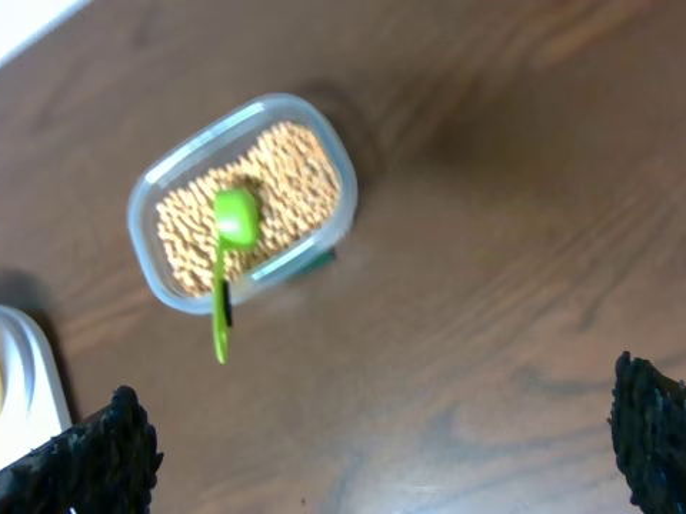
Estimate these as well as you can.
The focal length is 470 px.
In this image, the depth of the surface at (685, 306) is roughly 0.286 m.
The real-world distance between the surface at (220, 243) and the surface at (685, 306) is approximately 0.306 m.
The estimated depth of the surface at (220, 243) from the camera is 0.316 m.
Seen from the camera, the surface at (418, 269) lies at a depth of 0.343 m.
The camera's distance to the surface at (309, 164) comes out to 0.331 m.
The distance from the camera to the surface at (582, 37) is 0.339 m.
